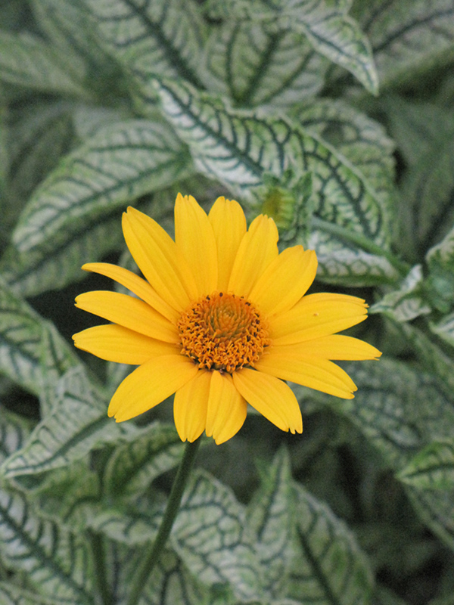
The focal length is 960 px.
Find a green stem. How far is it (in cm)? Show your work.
Position in the image: (361, 243)
Edges: (312, 217), (409, 268)
Size in pixels = √((409 − 312)² + (268 − 217)²) = 110 px
Physical size ≈ 2.8 cm
Distance from the camera = focal length × physical size ÷ size in pixels = 960 × 2.8 ÷ 110 = 24.4 cm
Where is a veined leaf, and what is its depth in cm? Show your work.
Position in the image: (271, 153)
Edges: (155, 85), (387, 219)
Size in pixels = √((387 − 155)² + (219 − 85)²) = 268 px
Physical size ≈ 7.1 cm
Distance from the camera = focal length × physical size ÷ size in pixels = 960 × 7.1 ÷ 268 = 25.4 cm
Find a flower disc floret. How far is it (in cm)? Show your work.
Position in the image: (223, 333)
Edges: (178, 326), (268, 339)
Size in pixels = √((268 − 178)² + (339 − 326)²) = 91 px
Physical size ≈ 1.9 cm
Distance from the camera = focal length × physical size ÷ size in pixels = 960 × 1.9 ÷ 91 = 20.0 cm
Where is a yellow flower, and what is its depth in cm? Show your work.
Position in the image: (219, 321)
Edges: (80, 294), (377, 355)
Size in pixels = √((377 − 80)² + (355 − 294)²) = 303 px
Physical size ≈ 6.3 cm
Distance from the camera = focal length × physical size ÷ size in pixels = 960 × 6.3 ÷ 303 = 20.0 cm
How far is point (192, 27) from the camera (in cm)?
30.3
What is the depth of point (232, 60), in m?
0.295
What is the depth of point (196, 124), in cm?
24.9
